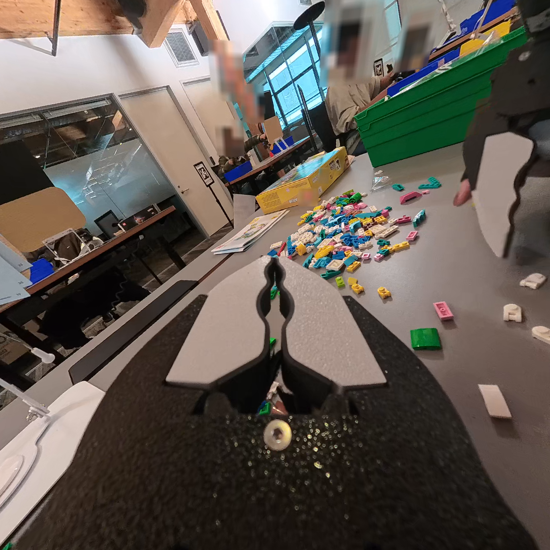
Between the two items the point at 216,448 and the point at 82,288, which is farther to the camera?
the point at 82,288

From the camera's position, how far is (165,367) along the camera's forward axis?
2.64 inches

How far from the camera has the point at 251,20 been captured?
3.820 m

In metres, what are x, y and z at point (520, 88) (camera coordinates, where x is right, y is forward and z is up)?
(0.174, 0.163, 0.132)

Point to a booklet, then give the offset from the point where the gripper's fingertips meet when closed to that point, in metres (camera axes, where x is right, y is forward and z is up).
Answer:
[250, 235], offset (-0.062, 0.433, 0.090)

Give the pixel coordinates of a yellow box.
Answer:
(303,181)

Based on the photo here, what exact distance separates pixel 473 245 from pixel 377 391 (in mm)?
236

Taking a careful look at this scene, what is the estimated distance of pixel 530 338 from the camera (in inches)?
5.47

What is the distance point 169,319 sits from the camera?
0.396m

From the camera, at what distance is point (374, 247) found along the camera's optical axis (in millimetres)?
296

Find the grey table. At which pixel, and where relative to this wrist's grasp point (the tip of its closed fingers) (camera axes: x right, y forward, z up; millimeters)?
[486,448], offset (101, -33, -92)

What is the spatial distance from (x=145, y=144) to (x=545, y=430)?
452.1 cm

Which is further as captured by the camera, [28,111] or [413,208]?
[28,111]

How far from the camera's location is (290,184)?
0.601m

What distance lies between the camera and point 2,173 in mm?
1068

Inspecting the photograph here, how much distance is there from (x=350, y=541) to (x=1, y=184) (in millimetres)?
1725

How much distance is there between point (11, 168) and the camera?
1.085 m

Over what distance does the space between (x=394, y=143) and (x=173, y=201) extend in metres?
4.117

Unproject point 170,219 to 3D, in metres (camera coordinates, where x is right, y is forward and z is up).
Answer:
(-1.773, 3.917, 0.936)

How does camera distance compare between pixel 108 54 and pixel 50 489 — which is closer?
pixel 50 489
